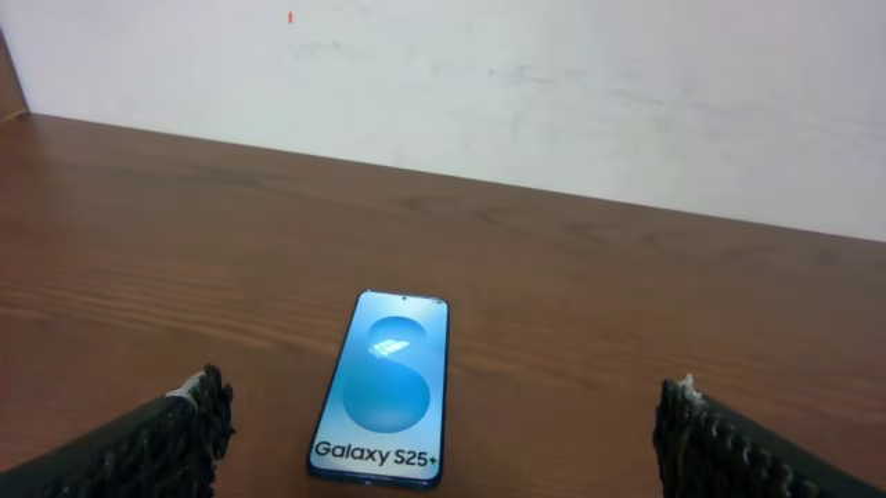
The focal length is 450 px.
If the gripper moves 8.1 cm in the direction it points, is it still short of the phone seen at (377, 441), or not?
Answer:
yes
